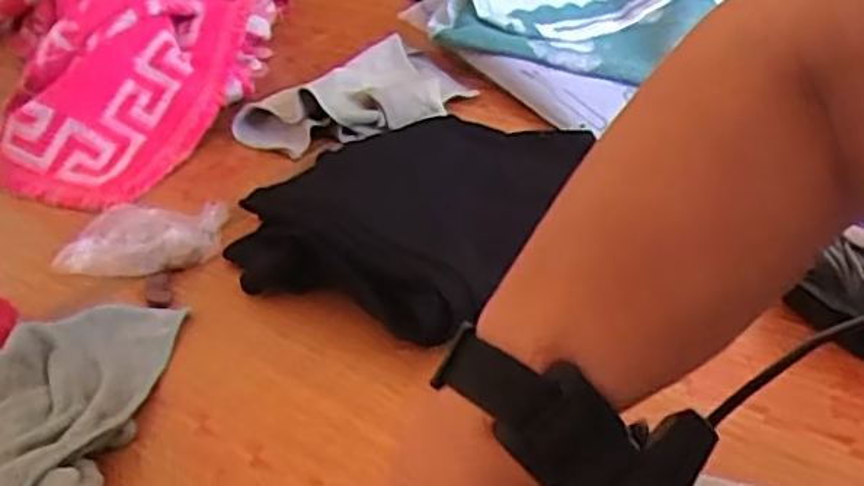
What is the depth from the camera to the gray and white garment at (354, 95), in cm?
91.0
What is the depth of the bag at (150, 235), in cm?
70.3
